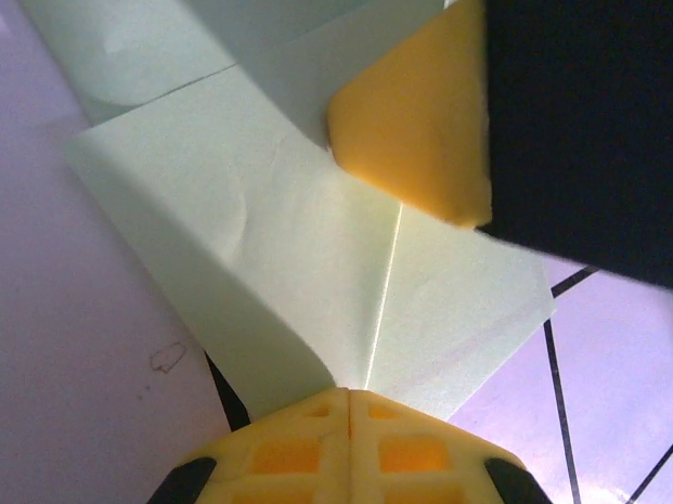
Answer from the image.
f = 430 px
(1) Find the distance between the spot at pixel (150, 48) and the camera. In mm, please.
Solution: That's 73 mm.
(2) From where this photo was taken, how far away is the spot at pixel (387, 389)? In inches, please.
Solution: The depth is 4.0 in.
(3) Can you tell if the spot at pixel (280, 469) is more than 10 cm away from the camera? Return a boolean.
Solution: False
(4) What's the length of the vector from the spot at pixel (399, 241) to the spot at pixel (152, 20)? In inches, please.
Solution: I'd say 2.6 in.
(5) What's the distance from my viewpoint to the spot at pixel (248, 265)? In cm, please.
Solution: It's about 8.4 cm away.
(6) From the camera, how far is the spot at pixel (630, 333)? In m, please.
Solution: Somewhere near 0.167 m.
